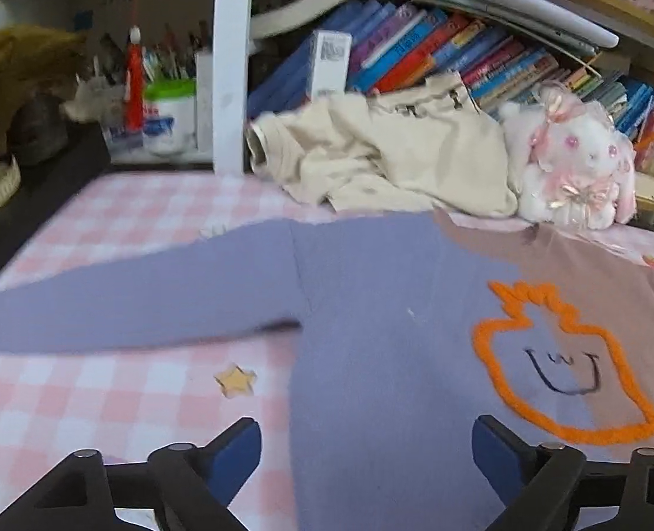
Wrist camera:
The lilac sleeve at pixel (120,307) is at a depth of 31.3 cm.
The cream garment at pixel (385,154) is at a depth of 48.6 cm.
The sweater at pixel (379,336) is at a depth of 29.9 cm.
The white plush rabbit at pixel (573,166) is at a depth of 46.4 cm.
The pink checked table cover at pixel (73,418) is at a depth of 22.8 cm.
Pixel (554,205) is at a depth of 48.7 cm.
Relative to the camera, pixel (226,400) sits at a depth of 25.5 cm.
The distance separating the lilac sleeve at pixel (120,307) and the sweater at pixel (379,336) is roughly 19.8 cm.
